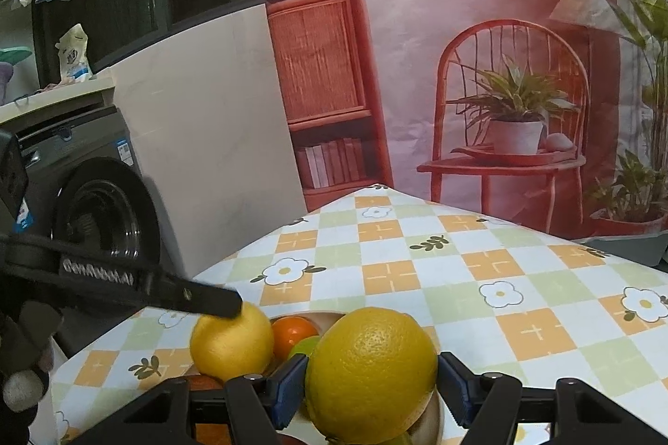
Q1. the large yellow fruit at pixel (x=371, y=369) how wide
A1. 4.8 cm

Q2. Nearer to camera: the orange fruit at pixel (x=291, y=329), or the washing machine at pixel (x=87, y=193)?
A2. the orange fruit

